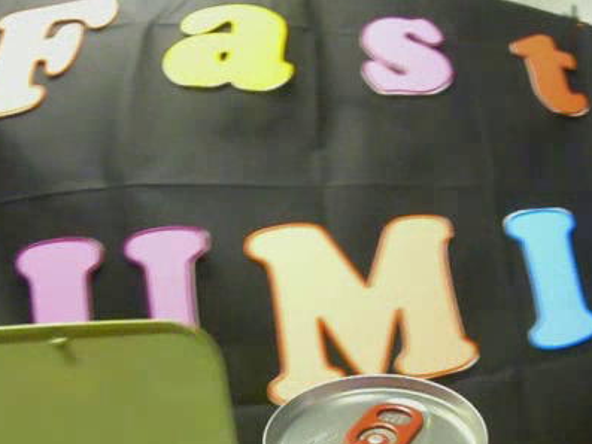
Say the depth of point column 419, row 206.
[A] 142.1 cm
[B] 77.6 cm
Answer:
B
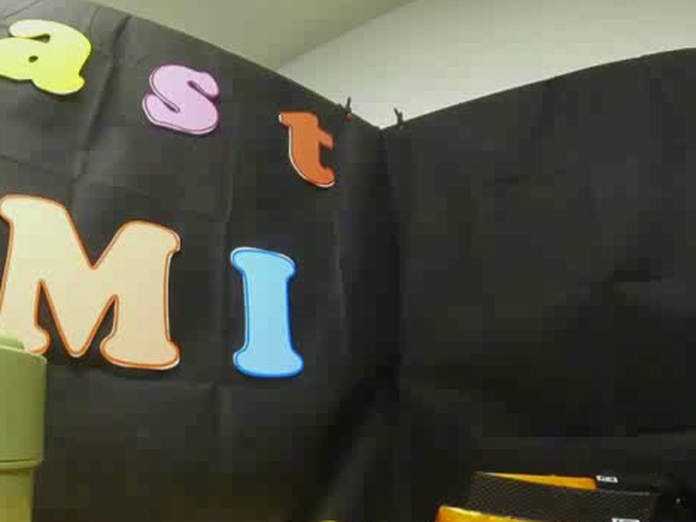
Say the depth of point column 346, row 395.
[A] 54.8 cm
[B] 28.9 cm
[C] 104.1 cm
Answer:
C
